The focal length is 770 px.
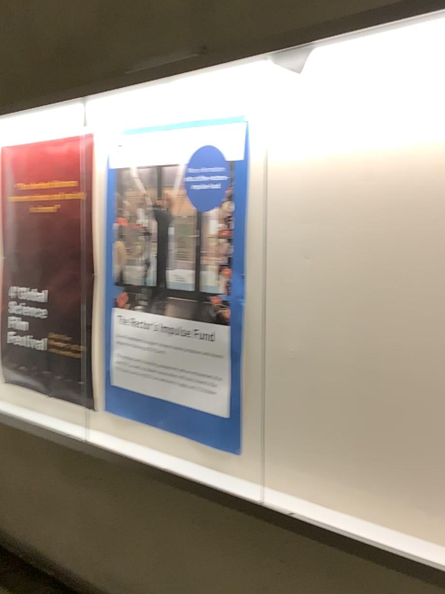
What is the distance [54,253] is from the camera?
3.50 meters

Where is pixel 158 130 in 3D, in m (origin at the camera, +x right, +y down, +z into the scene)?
(-0.24, -0.63, 2.88)

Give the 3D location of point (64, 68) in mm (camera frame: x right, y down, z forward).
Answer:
(-711, -1027, 3440)

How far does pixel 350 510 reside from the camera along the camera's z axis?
2.33 metres

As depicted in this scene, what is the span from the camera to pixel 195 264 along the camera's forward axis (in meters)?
2.77

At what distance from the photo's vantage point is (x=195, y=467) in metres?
2.77

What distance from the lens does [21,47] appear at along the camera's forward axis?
3.72 meters

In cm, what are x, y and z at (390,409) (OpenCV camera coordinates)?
(48, 32, 221)

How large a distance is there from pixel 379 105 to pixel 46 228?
185 cm

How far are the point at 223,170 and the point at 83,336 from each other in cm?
112

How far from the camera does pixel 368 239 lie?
2.24m

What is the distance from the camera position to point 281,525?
2460 millimetres

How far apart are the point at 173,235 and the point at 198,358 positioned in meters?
0.46

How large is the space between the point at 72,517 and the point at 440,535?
198 cm

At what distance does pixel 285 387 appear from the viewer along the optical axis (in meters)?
2.50

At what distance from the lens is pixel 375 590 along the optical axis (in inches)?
90.6

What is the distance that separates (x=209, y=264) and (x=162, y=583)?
1.32 metres

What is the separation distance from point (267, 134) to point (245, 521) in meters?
1.32
